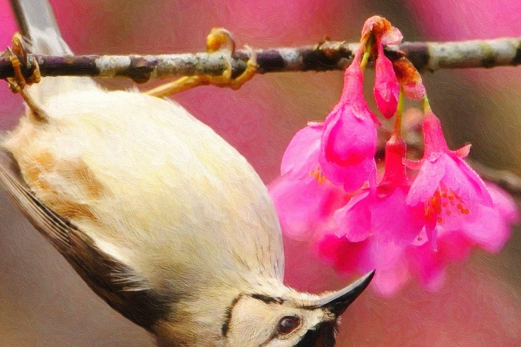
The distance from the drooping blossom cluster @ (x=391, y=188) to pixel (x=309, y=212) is 1 inch.
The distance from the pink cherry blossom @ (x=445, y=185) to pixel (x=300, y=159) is 1 inch.
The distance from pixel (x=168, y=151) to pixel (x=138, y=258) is 1 inch.
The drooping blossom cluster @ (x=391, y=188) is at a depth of 6 inches.
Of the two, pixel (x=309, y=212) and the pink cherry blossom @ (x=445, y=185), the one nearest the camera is the pink cherry blossom @ (x=445, y=185).
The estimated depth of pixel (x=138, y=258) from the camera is 8 inches.
